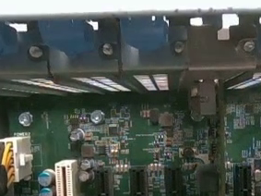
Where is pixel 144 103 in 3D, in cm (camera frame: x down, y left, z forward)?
(0.3, -0.8, 21.6)

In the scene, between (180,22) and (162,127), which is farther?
(162,127)

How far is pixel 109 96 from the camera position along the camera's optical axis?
8.60 inches

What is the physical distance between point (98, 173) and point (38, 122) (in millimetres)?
47

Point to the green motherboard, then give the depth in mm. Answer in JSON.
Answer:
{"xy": [121, 146], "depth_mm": 216}

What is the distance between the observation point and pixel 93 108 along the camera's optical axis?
0.22 metres

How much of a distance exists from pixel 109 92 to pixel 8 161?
0.06 meters

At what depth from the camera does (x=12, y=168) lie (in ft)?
0.65

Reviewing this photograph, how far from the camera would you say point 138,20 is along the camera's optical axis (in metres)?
0.09

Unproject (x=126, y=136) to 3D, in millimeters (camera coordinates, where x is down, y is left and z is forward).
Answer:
(23, 2, 216)

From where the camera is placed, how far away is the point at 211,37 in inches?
4.16

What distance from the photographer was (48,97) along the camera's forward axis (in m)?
0.22

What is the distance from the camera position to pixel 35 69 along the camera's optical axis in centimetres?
11.1

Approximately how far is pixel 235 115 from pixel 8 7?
0.17 meters

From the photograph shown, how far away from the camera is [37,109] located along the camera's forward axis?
0.731 feet

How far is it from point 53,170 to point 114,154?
0.04 meters

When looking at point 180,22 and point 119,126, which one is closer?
point 180,22

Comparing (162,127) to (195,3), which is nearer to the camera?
(195,3)
